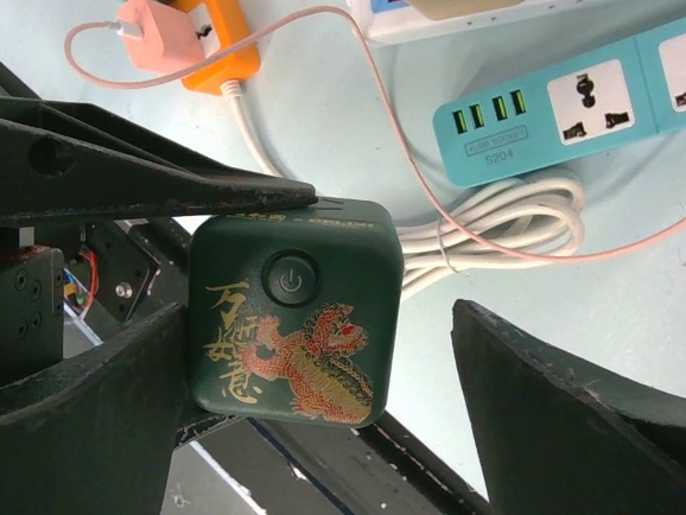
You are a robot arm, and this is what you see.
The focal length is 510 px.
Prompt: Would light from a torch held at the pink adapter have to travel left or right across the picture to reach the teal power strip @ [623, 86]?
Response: right

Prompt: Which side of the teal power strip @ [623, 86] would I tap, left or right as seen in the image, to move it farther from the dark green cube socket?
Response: left

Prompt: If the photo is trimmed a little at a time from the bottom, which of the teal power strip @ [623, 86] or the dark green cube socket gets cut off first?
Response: the dark green cube socket

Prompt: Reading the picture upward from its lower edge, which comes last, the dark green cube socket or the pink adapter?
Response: the pink adapter

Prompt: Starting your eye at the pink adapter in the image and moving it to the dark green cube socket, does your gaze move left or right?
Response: right

